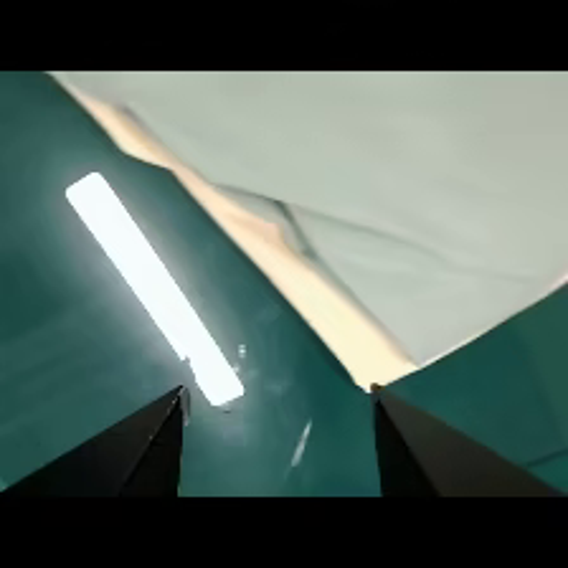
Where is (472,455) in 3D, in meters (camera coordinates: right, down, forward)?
(0.046, 0.028, 0.118)

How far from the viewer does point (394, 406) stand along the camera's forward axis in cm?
14.7

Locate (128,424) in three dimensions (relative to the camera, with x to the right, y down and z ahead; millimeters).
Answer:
(-28, 26, 139)

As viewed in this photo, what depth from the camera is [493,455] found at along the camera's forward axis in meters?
0.119

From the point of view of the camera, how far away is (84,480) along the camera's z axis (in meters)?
0.110

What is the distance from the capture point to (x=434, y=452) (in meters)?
0.120

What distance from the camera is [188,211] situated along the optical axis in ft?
1.330

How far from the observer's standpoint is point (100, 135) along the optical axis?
15.57 inches

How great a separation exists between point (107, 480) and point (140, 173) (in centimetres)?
32.0

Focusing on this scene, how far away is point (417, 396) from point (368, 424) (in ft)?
0.137

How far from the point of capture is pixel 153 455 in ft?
0.447

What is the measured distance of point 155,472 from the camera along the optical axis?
0.139 m

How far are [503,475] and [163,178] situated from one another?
0.334 m

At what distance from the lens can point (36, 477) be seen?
112 millimetres

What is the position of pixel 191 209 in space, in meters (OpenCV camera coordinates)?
(-0.038, -0.074, 0.405)
